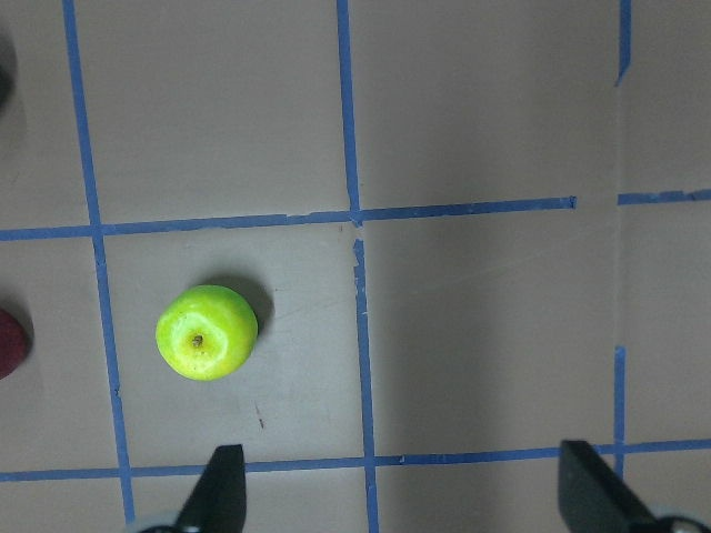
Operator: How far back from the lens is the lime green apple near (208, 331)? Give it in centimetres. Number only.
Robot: 42.1
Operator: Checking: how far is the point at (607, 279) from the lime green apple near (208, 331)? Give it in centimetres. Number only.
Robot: 35.7
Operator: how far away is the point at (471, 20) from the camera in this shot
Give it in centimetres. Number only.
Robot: 44.5
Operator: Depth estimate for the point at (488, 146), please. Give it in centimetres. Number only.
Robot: 45.9
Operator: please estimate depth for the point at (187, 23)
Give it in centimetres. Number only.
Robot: 44.8
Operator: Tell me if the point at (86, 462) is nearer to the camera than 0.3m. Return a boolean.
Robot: False
